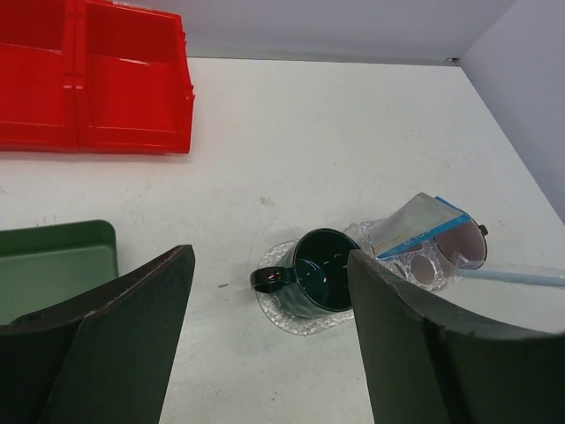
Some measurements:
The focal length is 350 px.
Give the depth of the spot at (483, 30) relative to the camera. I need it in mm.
I'd say 787 mm.
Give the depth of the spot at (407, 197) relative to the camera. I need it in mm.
I'd say 568 mm.
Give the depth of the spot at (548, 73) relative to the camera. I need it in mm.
I'd say 705 mm.
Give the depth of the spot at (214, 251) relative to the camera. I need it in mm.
I'd say 412 mm.
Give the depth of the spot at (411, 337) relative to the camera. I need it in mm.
I'd say 76 mm.
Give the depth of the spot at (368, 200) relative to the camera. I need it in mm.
I'd say 535 mm.
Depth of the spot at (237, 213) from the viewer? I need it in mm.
About 445 mm.
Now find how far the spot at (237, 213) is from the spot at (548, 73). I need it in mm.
Estimated: 720 mm.
